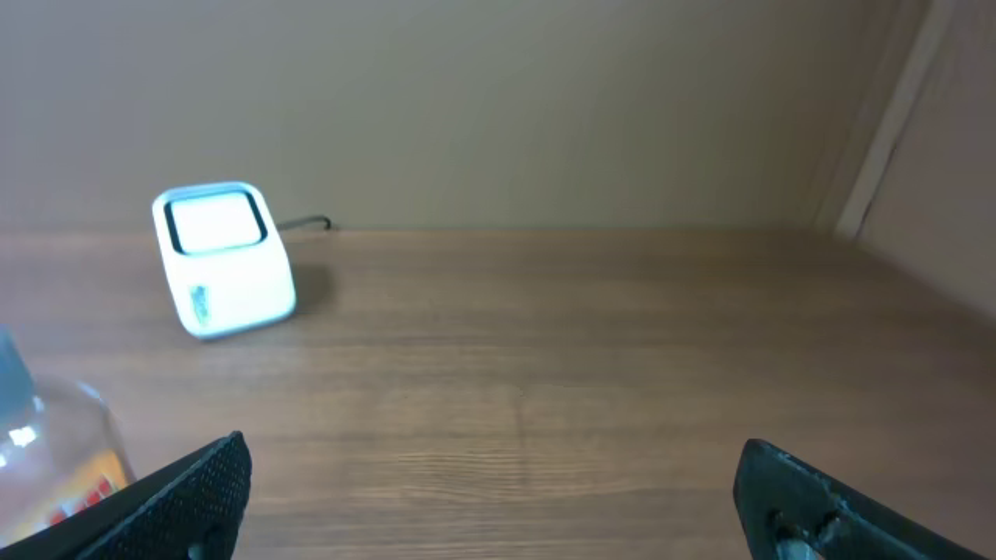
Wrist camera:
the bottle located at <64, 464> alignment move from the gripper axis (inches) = left 5.4 / down 2.0
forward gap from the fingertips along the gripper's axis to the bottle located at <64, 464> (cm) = 4.9
